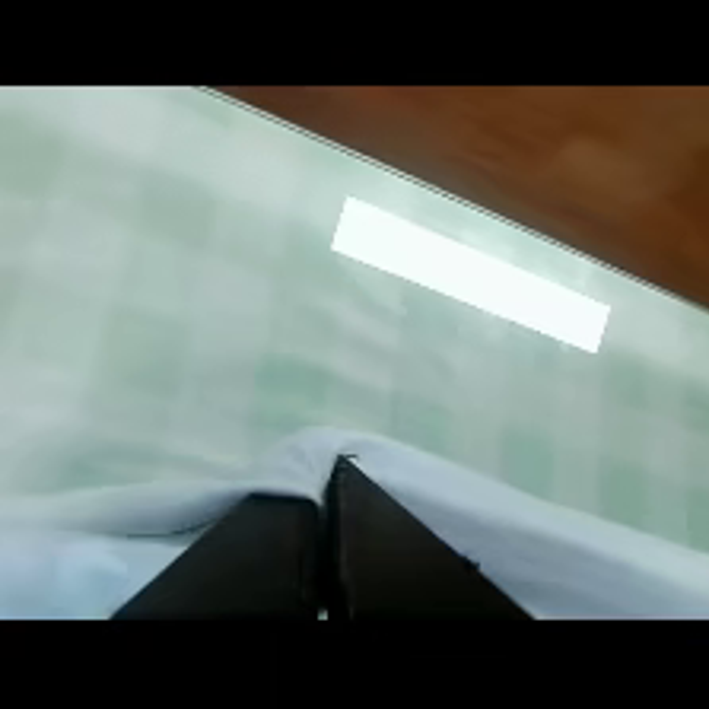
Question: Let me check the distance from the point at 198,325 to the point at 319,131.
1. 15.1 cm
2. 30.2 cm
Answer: 1. 15.1 cm

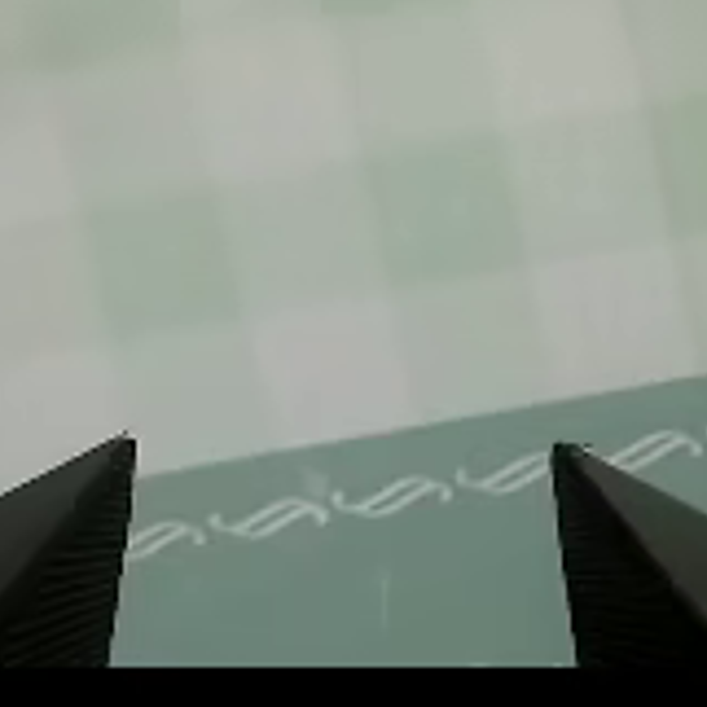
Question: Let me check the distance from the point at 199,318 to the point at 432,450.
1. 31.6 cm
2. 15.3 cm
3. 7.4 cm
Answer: 3. 7.4 cm

